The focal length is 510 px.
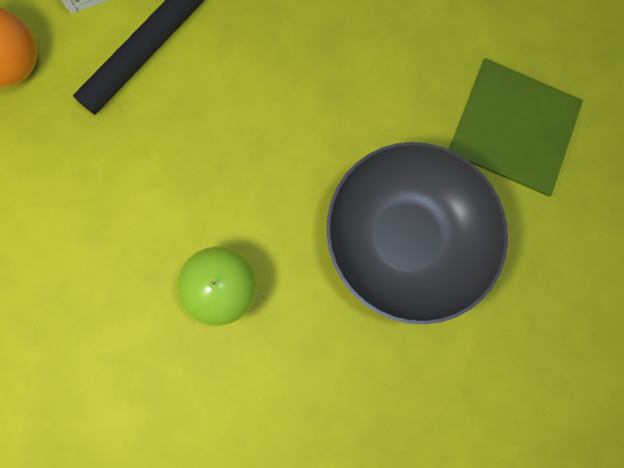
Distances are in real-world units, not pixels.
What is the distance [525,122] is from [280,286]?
11.59 inches

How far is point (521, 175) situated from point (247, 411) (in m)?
0.344

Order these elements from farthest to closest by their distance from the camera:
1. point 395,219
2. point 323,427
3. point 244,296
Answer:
point 395,219 > point 323,427 > point 244,296

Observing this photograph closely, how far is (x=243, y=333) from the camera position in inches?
18.26

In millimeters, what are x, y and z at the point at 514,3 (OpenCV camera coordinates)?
(214, -244, 544)

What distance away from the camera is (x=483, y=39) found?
533 millimetres

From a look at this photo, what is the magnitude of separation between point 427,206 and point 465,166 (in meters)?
0.052

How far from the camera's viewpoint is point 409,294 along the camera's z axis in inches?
18.58

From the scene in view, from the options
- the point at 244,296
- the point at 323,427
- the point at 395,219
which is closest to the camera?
the point at 244,296

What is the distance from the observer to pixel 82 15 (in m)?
0.502

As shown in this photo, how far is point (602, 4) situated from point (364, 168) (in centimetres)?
33.4

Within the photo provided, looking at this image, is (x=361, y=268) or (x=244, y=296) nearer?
(x=244, y=296)

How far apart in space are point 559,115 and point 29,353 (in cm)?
54.8

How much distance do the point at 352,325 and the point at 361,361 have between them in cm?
3.3

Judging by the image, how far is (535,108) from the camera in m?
0.520

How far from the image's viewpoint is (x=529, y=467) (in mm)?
465

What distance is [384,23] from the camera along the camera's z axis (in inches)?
20.75

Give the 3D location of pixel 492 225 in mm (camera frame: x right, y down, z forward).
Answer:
(165, -8, 470)

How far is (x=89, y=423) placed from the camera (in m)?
0.441

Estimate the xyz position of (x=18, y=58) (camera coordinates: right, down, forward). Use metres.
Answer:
(-0.254, -0.151, 0.445)

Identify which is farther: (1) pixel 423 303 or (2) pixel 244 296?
(1) pixel 423 303

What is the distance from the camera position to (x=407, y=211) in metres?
0.491
